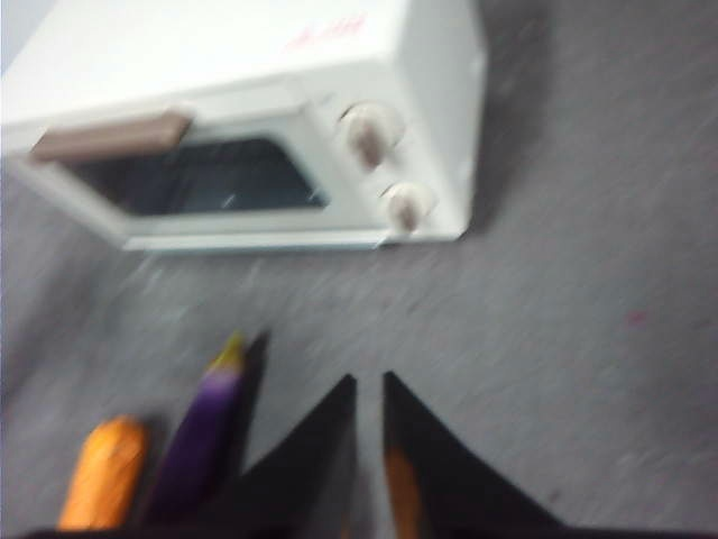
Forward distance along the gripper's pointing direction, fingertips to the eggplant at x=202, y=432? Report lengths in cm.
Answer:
20.5 centimetres
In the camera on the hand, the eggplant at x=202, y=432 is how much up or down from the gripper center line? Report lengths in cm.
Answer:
Down 18.0 centimetres
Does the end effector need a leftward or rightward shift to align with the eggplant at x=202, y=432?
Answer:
Left
